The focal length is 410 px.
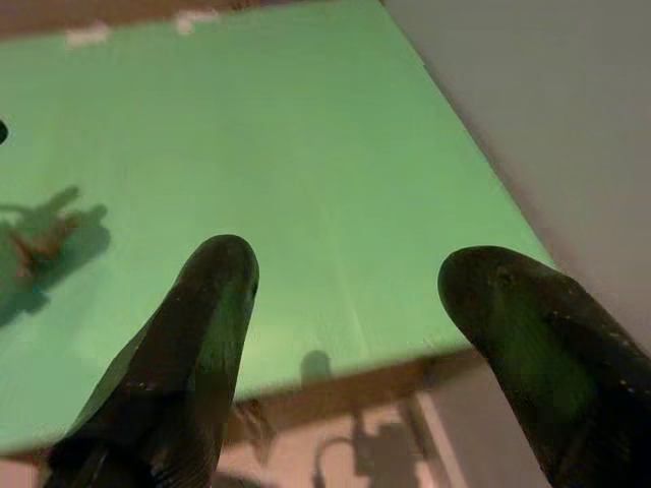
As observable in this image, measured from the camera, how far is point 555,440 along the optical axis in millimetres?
68

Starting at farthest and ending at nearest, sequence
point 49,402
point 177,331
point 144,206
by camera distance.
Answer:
1. point 144,206
2. point 49,402
3. point 177,331

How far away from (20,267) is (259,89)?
0.789 ft

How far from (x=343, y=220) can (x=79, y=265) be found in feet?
0.576

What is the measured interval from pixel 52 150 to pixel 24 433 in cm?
22.4

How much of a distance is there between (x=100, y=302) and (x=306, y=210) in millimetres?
143

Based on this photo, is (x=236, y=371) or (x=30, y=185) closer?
(x=236, y=371)

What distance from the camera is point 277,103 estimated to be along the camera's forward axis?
0.370 meters

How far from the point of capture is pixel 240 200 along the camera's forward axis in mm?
296

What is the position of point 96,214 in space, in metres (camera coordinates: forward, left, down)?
(0.291, 0.163, -0.018)

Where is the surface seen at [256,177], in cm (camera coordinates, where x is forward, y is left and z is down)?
(31.1, 5.1, -4.7)

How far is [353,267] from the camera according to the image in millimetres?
261

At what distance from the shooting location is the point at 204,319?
66 millimetres

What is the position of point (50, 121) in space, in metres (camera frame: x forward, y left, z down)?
(0.362, 0.244, -0.105)

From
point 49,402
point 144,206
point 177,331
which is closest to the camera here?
point 177,331

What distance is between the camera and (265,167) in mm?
317

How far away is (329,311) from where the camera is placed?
9.60 inches

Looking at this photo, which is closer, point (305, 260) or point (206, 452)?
point (206, 452)

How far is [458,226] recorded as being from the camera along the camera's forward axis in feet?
0.921

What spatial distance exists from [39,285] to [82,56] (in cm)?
29.4

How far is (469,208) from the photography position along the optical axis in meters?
0.290

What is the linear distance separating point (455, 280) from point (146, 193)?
10.47 inches

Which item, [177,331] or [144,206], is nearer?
[177,331]
